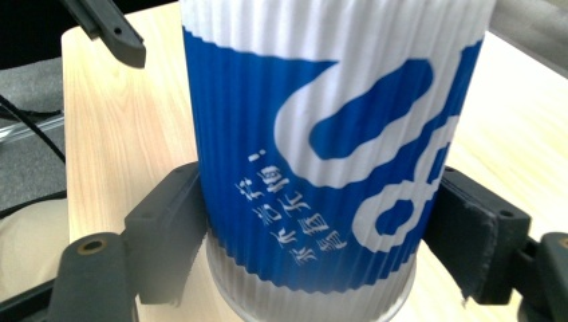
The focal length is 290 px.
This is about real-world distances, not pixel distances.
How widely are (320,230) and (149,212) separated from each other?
0.039 m

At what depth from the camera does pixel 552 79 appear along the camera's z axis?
0.374 m

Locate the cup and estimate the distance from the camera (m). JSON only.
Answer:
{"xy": [315, 154], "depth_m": 0.052}

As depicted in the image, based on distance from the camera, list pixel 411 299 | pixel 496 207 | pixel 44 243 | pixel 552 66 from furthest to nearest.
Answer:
pixel 552 66 → pixel 44 243 → pixel 411 299 → pixel 496 207

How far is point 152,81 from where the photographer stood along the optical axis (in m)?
0.397

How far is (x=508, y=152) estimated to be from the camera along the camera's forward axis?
313 millimetres

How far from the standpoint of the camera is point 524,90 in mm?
365

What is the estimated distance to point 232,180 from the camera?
6.1cm

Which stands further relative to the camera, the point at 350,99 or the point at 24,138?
the point at 24,138

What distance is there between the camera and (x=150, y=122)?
351 mm

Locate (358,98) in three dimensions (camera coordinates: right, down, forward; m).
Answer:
(0.012, -0.010, 0.047)

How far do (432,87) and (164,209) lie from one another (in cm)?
6.1

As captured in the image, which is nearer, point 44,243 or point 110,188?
point 110,188

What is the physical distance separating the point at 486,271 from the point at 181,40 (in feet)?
1.581

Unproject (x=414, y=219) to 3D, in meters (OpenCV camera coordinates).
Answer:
(0.030, 0.014, 0.067)

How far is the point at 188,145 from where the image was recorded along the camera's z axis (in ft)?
1.078

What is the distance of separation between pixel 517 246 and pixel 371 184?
42mm

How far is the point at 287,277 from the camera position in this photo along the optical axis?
6.8 cm
